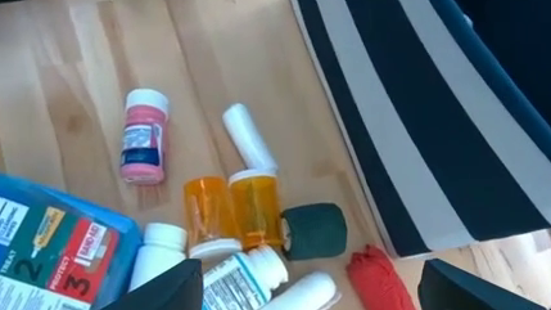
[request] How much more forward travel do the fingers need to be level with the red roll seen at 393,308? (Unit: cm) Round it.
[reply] Along the tool axis, the red roll seen at 393,308 sits beyond the tool tip by 23 cm.
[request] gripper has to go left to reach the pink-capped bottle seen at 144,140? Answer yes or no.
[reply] yes
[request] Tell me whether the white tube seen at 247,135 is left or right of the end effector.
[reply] With the gripper as reference, the white tube seen at 247,135 sits to the left.
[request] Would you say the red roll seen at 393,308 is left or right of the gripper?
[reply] From the hand's current position, the red roll seen at 393,308 is to the right.
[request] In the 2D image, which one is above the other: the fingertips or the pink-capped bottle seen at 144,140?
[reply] In the 2D image, the pink-capped bottle seen at 144,140 is above the fingertips.
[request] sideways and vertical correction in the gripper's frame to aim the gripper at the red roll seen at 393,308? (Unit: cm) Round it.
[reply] Aligning the claw with the red roll seen at 393,308 in the end effector's frame takes 9 cm right and 16 cm down.
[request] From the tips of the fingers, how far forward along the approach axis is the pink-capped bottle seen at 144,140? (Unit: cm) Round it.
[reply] The fingertips would come level with the pink-capped bottle seen at 144,140 after a forward move of 27 cm.
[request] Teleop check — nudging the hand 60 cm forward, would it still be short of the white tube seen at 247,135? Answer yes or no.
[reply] no
